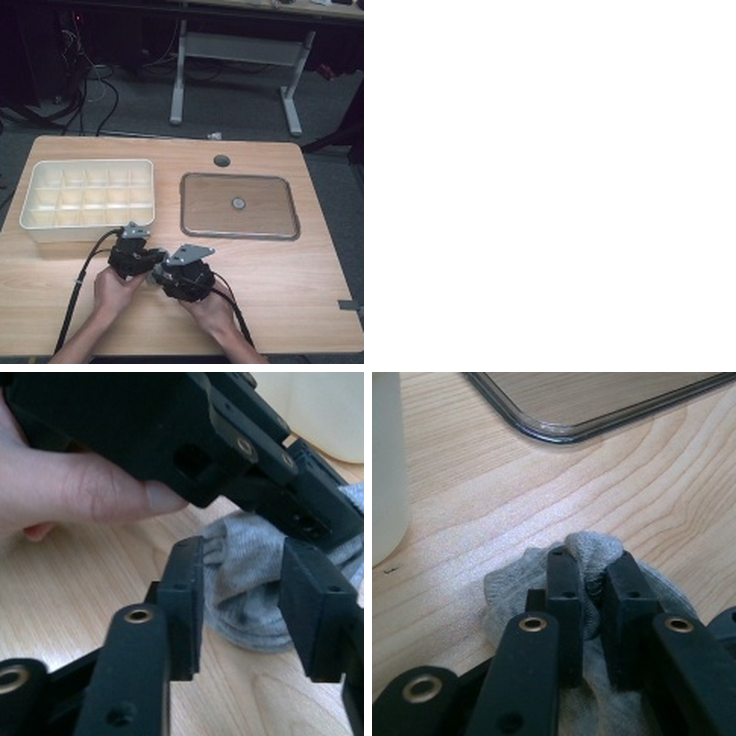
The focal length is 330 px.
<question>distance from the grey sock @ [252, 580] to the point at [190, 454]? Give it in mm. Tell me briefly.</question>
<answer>Around 64 mm.</answer>
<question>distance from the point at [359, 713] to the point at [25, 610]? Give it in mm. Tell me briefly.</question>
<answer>Around 142 mm.</answer>
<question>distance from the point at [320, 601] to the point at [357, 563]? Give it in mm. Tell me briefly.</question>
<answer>Around 51 mm.</answer>
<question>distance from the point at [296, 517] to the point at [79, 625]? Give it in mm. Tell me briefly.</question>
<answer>Around 106 mm.</answer>
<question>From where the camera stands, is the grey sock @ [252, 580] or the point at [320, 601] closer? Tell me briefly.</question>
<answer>The point at [320, 601], I think.</answer>
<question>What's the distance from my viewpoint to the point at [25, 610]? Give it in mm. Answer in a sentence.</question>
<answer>I'd say 159 mm.</answer>
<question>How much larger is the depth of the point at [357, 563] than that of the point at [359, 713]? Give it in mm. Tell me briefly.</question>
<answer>Something like 47 mm.</answer>
